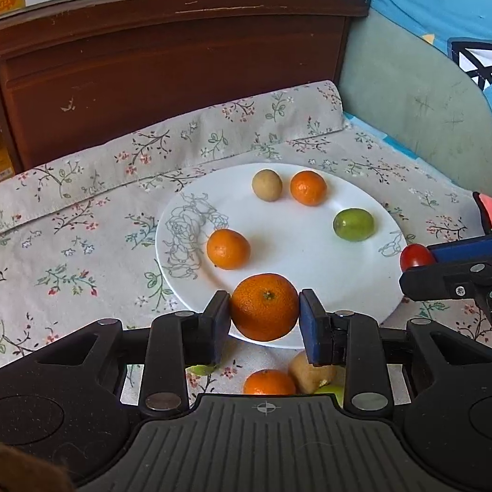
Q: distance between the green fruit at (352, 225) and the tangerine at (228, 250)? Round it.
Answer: 0.10 meters.
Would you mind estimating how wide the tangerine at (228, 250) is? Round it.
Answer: 0.03 meters.
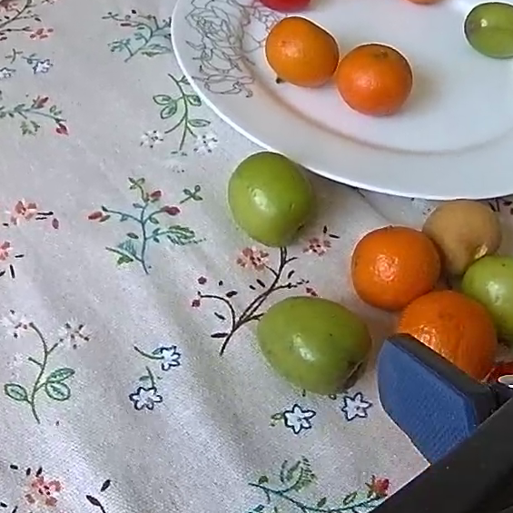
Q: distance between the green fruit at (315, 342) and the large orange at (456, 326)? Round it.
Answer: 0.04 meters.
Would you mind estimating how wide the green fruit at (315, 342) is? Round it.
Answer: 0.03 meters.
